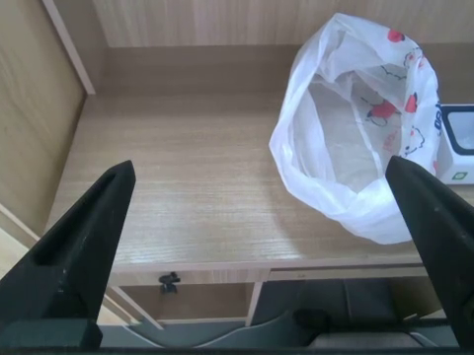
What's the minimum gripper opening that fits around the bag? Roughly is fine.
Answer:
about 218 millimetres
